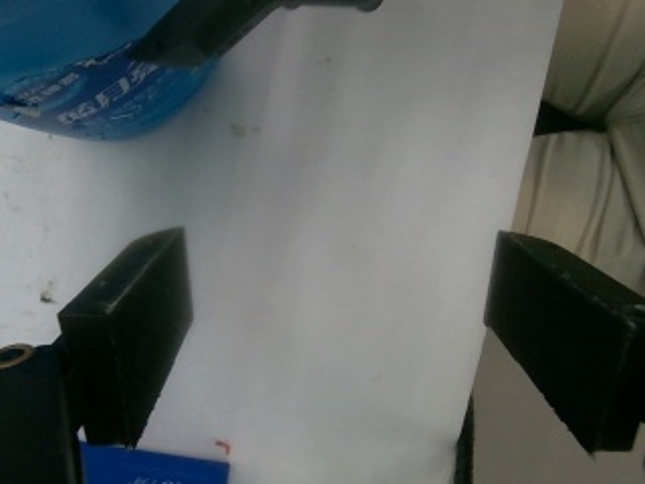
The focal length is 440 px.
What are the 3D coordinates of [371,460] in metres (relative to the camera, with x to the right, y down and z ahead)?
(0.030, 0.136, 0.273)

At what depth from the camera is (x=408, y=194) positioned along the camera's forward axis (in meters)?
0.249

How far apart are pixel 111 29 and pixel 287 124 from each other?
0.125 m

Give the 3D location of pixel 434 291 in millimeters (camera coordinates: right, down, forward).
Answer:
(65, 29, 259)

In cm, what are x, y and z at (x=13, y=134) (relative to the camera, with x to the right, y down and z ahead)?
(-16.5, -5.8, 22.2)

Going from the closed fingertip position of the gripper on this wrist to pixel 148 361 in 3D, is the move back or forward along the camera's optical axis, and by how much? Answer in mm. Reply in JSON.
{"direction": "back", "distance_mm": 37}

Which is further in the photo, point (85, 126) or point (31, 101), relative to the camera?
point (85, 126)

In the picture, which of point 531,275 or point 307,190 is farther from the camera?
point 307,190

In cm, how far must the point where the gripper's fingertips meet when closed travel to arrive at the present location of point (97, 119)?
12.4

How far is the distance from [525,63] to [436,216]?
0.311ft

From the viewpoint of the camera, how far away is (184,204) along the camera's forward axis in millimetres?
237

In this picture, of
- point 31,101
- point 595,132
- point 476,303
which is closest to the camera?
point 31,101

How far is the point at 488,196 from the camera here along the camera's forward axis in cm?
25.3

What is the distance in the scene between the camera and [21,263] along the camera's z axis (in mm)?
233

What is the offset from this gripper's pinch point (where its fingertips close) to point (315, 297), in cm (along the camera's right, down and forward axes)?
(-0.7, 2.4, 13.9)

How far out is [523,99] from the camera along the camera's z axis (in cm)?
24.6

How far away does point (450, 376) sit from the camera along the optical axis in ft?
0.883

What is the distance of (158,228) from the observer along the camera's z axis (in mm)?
238

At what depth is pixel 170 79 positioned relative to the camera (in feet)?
0.589

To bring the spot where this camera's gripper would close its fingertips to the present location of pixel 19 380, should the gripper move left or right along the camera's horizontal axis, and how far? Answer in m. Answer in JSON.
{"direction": "left", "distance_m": 0.044}

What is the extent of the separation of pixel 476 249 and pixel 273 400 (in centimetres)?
14.9

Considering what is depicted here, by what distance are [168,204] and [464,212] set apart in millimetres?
166

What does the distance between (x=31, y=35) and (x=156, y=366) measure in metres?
0.081

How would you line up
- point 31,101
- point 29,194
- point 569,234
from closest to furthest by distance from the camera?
1. point 31,101
2. point 29,194
3. point 569,234

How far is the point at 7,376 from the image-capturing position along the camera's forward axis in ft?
0.190

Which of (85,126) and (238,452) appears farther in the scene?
(238,452)
